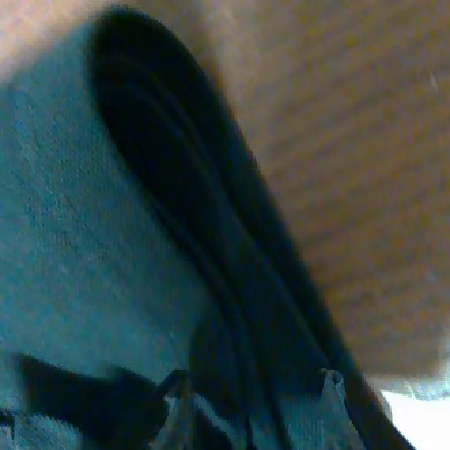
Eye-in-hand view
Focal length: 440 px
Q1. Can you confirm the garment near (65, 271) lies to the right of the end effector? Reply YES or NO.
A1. NO

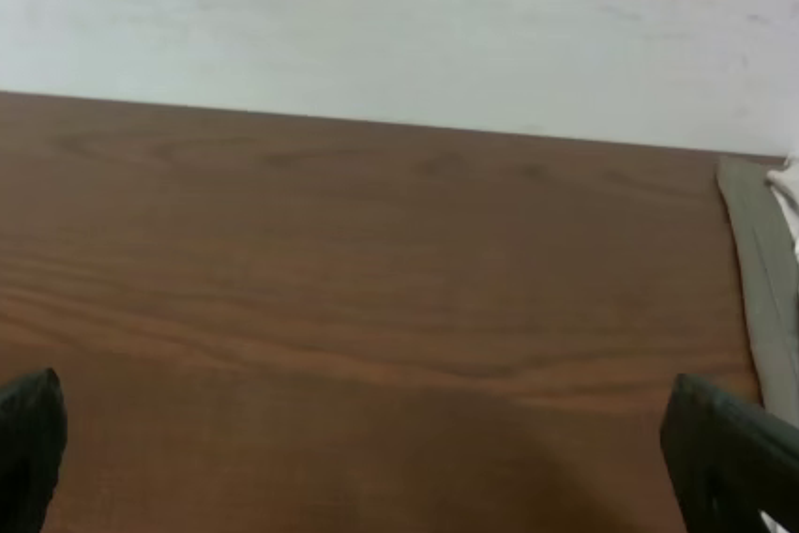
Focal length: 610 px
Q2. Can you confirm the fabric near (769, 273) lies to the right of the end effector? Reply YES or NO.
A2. YES

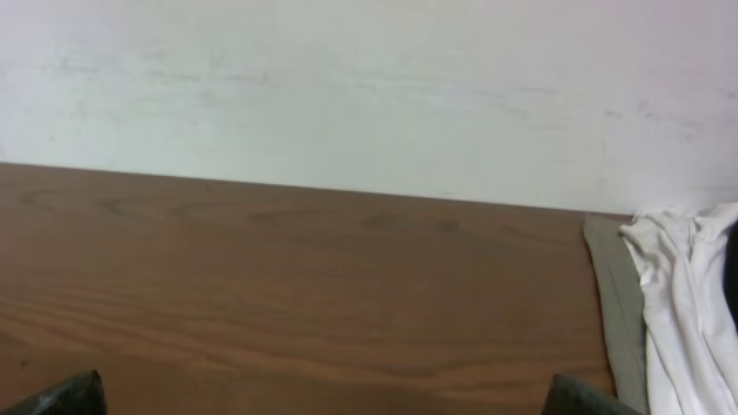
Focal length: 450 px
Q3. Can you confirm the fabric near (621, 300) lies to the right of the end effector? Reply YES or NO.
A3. YES

